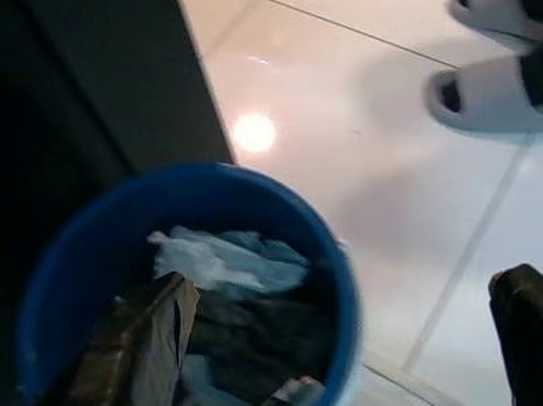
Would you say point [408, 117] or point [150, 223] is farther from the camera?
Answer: Point [408, 117].
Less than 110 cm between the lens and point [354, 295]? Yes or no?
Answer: Yes.
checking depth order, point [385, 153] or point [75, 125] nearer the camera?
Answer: Point [75, 125].
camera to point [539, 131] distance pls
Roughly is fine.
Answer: 79 cm.
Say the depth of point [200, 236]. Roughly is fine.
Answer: 57 cm.
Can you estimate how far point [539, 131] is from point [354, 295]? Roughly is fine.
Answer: 51 cm.
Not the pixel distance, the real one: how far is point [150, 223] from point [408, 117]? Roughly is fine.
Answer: 46 cm.
